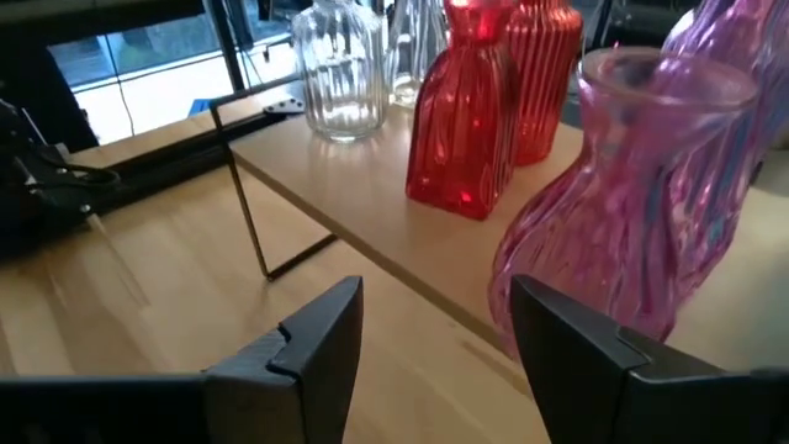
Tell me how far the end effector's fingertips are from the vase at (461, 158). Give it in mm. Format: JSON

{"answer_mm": 112}

